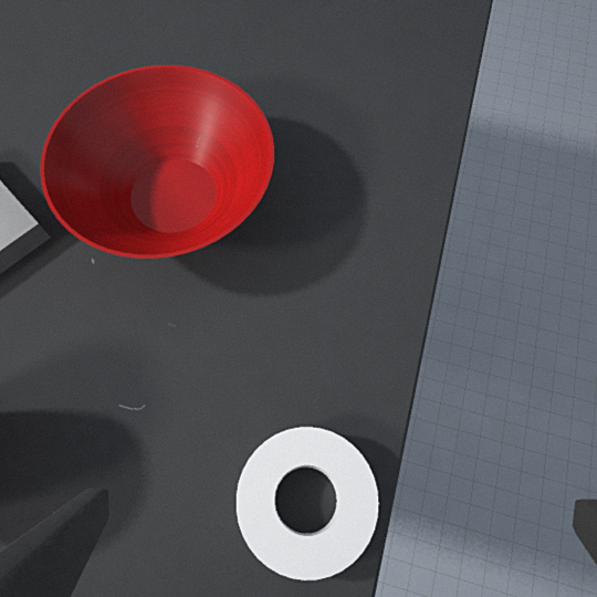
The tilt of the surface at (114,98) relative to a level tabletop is 52 degrees.
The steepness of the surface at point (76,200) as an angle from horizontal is 50 degrees.
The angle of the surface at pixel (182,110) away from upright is 41 degrees.
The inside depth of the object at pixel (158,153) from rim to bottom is 4.2 cm.
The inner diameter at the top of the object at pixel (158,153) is 12.5 cm.
